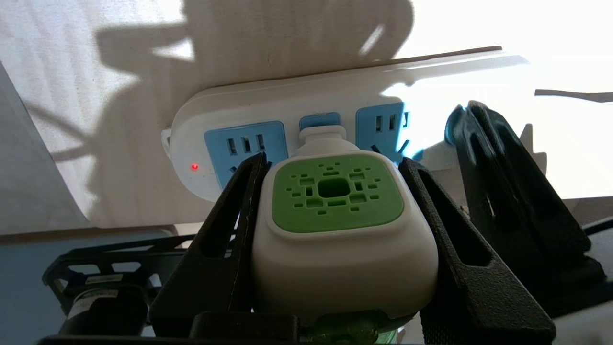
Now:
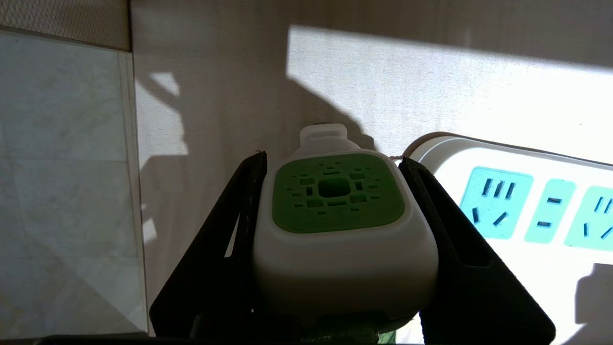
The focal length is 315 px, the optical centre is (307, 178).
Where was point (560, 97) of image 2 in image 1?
out of view
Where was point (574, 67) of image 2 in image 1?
out of view
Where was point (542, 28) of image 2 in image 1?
out of view
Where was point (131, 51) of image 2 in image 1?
out of view
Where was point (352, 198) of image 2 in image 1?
on the gripper
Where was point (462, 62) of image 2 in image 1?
out of view
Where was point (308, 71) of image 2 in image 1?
out of view
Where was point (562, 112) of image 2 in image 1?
out of view
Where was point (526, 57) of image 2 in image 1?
out of view
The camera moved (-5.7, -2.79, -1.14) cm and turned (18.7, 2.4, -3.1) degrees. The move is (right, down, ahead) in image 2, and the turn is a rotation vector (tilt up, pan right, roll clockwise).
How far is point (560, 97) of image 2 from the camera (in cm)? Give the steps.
Same point in image 1: out of view, so can't triangulate
Depth by eye ≈ 17.7 cm
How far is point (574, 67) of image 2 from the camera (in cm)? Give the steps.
Same point in image 1: out of view, so can't triangulate
Depth by eye ≈ 17.5 cm
